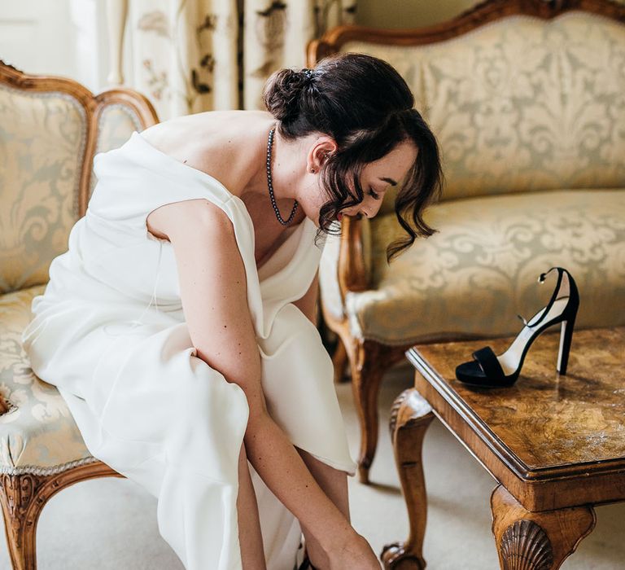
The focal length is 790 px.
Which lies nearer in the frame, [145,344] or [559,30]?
[145,344]

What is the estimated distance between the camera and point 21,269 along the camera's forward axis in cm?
197

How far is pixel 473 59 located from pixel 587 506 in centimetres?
182

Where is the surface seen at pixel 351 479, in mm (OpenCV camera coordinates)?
(109, 534, 2184)

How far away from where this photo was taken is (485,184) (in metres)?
2.70

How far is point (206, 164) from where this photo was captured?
142 centimetres

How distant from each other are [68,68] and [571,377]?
79.7 inches

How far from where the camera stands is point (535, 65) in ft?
8.84

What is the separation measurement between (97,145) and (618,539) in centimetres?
162

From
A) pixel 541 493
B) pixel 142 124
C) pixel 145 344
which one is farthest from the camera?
pixel 142 124

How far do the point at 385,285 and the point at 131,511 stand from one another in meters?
0.87

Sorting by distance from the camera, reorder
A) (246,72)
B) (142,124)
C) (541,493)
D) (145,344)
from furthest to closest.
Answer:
(246,72) → (142,124) → (145,344) → (541,493)

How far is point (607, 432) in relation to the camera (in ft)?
4.27

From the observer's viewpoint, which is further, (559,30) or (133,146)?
(559,30)

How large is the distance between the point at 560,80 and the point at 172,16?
1.31 meters

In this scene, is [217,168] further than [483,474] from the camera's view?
No

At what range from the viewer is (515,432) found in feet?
4.26

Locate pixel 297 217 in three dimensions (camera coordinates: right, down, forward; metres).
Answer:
(-0.03, -0.14, 1.62)

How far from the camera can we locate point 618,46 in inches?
109

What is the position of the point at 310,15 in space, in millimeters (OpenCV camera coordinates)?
(-7, -871, 2570)

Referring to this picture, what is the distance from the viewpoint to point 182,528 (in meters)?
1.34

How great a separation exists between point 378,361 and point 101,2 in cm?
154

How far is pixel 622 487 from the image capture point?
1.22m
